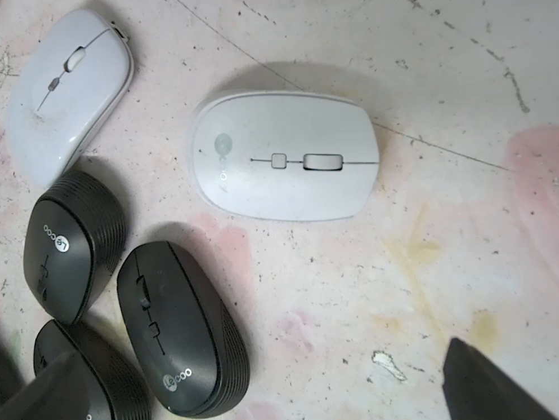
Suppose the photo fades out column by column, beginning on the left. Is the black mouse seen at 183,329 gone before the middle of the picture?
yes

Would the black mouse seen at 183,329 have a bigger row number than the slim white mouse seen at 285,155 in an image array where row 0 is the top?
yes

Reading the picture downward from its upper edge, which comes last, the black mouse seen at 183,329 or the slim white mouse seen at 285,155?
the black mouse

If this image were shown on a transparent display and viewed from its back, is the black mouse seen at 183,329 to the left or right of the slim white mouse seen at 285,155?
right

